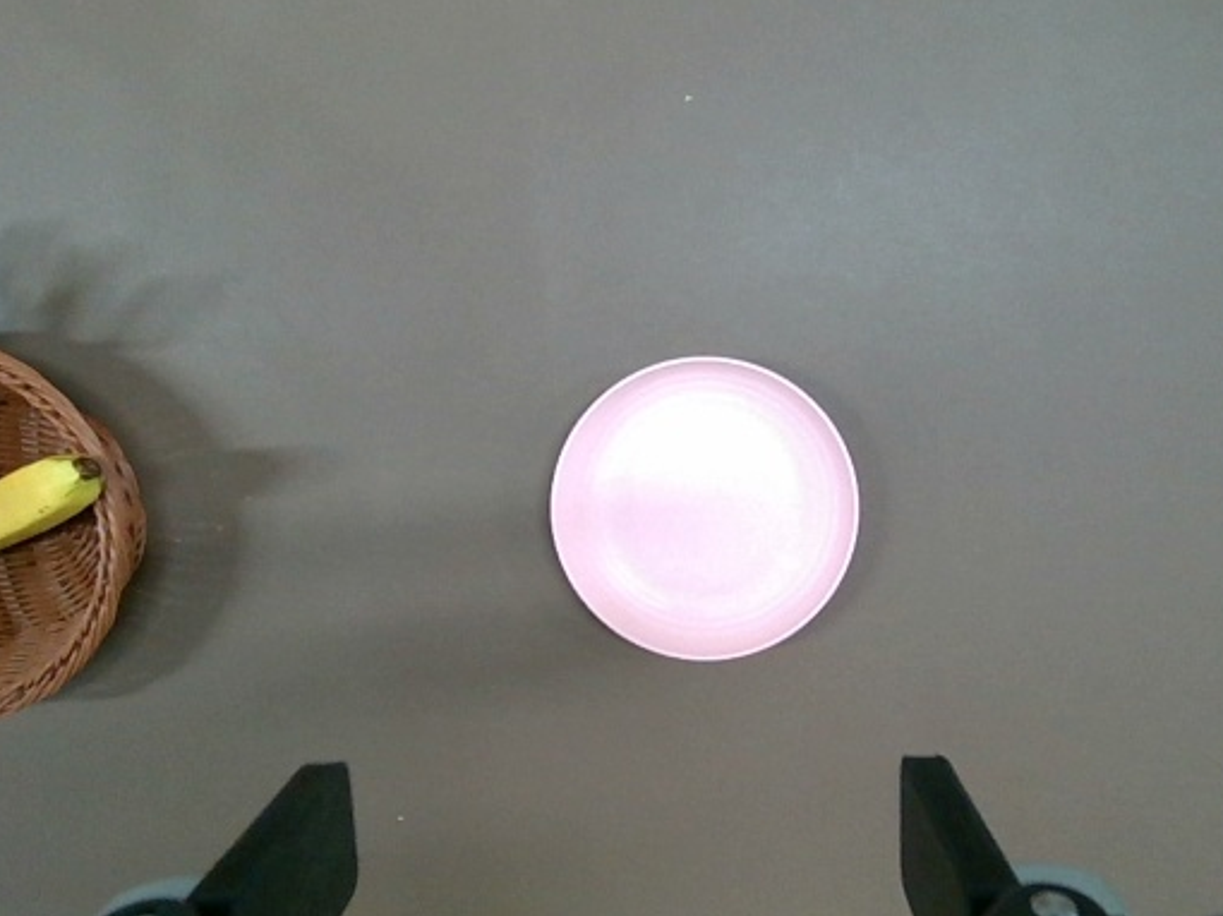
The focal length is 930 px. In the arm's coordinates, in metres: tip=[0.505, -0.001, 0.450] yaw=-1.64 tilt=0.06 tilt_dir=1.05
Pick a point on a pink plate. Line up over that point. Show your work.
Pink plate: at (701, 495)
Going straight down, the gripper lands at: (703, 469)
Error right in the picture ~ -0.001 m
Error up in the picture ~ -0.017 m
Picture right, in the arm's axes = (cos(yaw), sin(yaw)) = (cos(-1.64), sin(-1.64)) = (-0.069, -0.998)
Picture up, in the arm's axes = (-sin(yaw), cos(yaw)) = (0.998, -0.069)
Move = error right * picture right + error up * picture up = -0.001 * (-0.069, -0.998) + (-0.017) * (0.998, -0.069) = (-0.017, 0.002) m
New position = tip + move = (0.505, -0.001) + (-0.017, 0.002) = (0.488, 0.001) m
Distance to move = sqrt((-0.017)**2 + 0.002**2) = 0.017 m
Lined up to begin with (within 0.02 m)? 0.017 < 0.02, so yes
